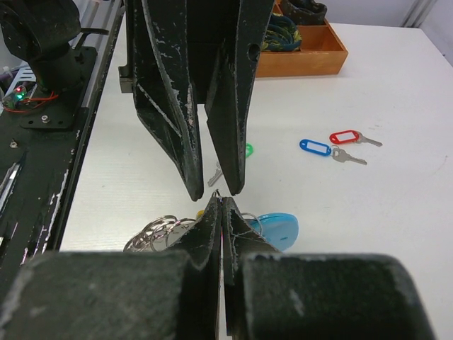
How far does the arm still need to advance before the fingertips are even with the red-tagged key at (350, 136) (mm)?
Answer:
235
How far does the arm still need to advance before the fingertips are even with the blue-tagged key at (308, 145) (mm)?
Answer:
212
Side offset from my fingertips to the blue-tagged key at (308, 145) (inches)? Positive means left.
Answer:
-5
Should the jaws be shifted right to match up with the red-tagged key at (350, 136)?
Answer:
yes
